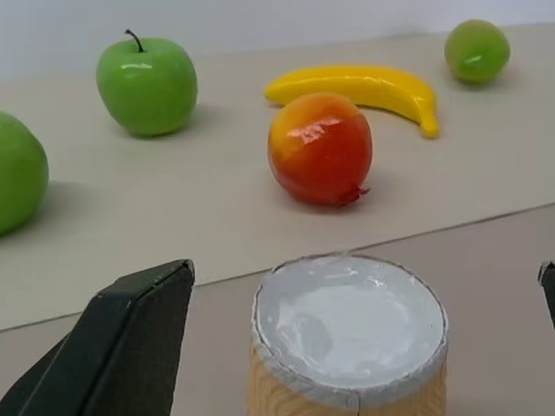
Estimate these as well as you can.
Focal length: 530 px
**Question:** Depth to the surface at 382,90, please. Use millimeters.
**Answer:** ~460 millimeters

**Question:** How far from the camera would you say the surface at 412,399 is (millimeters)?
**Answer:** ~127 millimeters

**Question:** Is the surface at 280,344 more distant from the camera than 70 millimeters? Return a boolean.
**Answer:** True

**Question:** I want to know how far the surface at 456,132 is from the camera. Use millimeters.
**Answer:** ~438 millimeters

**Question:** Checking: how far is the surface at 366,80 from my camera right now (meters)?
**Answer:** ~0.464 meters

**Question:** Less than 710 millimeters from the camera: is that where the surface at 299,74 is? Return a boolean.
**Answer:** True

